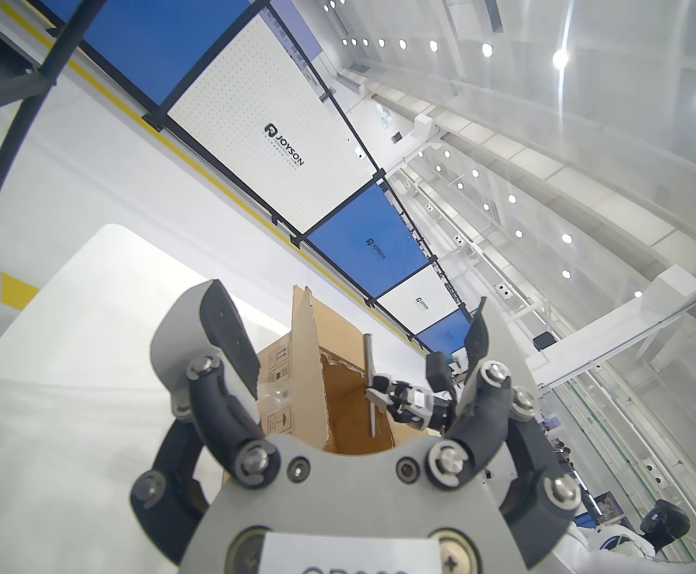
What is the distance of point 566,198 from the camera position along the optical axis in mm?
5036

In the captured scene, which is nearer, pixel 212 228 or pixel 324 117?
pixel 212 228

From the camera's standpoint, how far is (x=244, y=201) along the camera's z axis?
2.334 m

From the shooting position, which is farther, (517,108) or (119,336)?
(517,108)

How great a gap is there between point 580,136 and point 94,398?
668.9 centimetres

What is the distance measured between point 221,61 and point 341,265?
2.065 metres

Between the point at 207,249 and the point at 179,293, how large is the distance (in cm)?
123.7

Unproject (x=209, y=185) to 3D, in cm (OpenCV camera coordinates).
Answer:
(-113.9, -80.6, 200.2)

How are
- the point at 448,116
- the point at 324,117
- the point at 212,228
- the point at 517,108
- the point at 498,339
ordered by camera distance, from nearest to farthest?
the point at 498,339
the point at 212,228
the point at 324,117
the point at 517,108
the point at 448,116

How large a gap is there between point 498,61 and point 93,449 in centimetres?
709.0

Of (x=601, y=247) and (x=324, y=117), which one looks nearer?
(x=324, y=117)

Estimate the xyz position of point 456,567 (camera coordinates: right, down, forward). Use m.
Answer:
(0.019, 0.053, 0.045)

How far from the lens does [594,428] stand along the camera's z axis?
5446 millimetres

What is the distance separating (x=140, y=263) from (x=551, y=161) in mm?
7062

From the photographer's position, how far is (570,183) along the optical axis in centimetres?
490.2

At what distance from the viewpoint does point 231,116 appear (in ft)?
6.251

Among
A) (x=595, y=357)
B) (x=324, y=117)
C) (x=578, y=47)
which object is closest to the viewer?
(x=324, y=117)

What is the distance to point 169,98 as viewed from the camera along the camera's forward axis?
176.7 cm

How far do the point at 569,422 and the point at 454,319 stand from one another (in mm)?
4469

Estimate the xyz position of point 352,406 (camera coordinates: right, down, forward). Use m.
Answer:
(-0.005, 0.311, 0.672)

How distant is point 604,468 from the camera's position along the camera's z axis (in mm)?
5091

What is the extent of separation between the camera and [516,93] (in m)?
4.917

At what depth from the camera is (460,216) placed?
7.197 meters
